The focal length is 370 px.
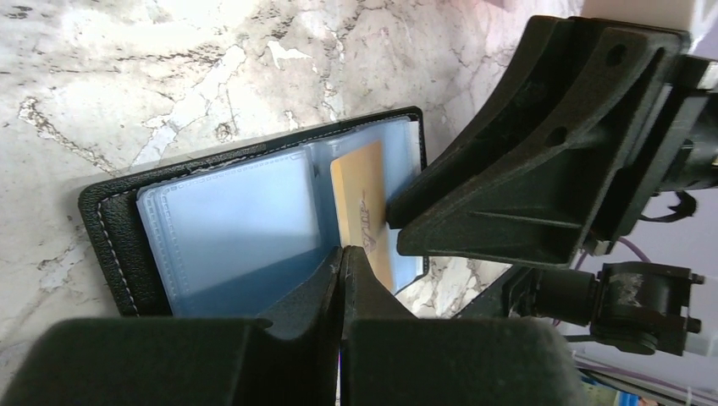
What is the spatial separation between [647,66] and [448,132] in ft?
0.415

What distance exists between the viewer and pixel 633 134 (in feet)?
0.449

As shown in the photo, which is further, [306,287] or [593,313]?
[593,313]

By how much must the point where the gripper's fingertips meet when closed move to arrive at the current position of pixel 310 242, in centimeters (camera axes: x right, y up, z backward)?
(-1.5, 0.4, -0.5)

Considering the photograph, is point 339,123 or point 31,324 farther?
point 339,123

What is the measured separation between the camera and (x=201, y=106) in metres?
0.117

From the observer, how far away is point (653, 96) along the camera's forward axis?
0.429ft

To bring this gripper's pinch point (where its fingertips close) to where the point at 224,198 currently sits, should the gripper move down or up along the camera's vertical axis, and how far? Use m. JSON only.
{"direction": "up", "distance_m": 0.022}

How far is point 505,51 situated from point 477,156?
0.176 metres

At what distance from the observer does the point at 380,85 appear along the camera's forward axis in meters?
0.185

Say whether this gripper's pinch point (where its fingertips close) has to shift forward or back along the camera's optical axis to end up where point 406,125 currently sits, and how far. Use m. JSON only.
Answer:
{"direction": "forward", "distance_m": 0.047}

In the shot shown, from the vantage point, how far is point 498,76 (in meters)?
0.302

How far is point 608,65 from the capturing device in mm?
132

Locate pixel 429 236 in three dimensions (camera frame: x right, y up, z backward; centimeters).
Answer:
(3.0, -1.3, -16.6)

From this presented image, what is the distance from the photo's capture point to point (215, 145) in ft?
0.402

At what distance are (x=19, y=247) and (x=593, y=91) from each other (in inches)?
7.19

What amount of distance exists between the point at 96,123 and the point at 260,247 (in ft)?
0.206

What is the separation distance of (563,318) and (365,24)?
396 mm

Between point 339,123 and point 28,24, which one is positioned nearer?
point 28,24

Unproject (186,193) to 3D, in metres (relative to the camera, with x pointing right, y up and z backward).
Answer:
(-0.054, 0.004, -0.112)

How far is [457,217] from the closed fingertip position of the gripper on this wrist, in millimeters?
53

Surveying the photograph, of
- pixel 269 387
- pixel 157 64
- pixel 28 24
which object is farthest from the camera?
pixel 157 64

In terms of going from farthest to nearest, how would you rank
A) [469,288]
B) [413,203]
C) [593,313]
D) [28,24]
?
1. [593,313]
2. [469,288]
3. [413,203]
4. [28,24]

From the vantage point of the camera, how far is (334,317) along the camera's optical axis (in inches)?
3.03

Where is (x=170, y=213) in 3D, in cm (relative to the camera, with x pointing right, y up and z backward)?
(-5.8, -0.2, -11.0)

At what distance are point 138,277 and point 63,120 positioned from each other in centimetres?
4.6

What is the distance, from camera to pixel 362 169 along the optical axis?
0.568 feet
